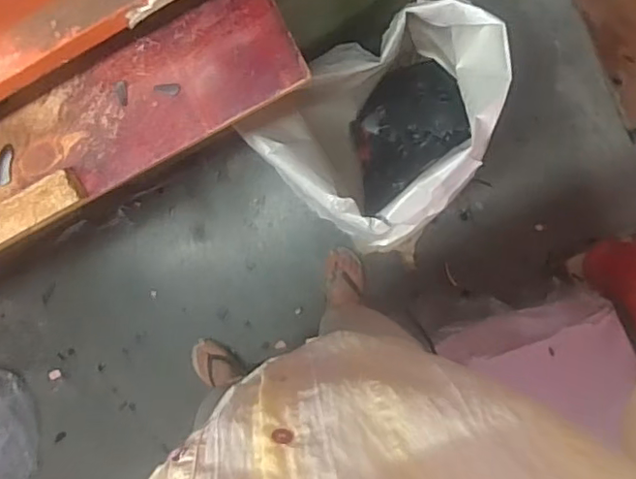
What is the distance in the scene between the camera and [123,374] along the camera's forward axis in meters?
1.435

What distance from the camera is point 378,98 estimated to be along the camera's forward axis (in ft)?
4.223

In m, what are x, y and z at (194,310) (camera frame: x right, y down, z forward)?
(-0.315, 0.179, 1.419)

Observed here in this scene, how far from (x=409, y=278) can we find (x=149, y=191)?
67.3 centimetres

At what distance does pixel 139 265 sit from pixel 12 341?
39.0 cm

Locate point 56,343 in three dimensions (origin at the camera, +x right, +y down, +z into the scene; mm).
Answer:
(-681, 270, 1437)

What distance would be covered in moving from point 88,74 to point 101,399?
115.3 cm

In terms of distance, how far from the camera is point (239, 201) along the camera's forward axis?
1384mm

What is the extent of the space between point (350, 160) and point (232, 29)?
30.39 inches

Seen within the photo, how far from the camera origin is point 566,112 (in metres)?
1.317

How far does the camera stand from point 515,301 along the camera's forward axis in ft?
4.551

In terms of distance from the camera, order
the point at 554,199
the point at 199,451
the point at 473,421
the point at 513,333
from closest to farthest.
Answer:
the point at 473,421, the point at 199,451, the point at 513,333, the point at 554,199

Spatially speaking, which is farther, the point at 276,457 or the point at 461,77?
the point at 461,77

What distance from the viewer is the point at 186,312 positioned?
4.661 feet

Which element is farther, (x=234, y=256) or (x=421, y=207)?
(x=234, y=256)

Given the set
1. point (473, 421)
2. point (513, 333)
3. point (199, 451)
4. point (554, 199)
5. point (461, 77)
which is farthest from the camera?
point (554, 199)

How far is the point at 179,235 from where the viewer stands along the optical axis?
1.399m

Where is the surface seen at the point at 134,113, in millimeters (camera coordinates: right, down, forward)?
(-163, -111, 489)

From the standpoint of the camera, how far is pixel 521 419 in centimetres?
26.8

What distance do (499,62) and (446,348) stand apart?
2.153ft

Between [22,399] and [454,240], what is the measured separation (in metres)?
1.152

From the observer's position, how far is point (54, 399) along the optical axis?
4.677ft
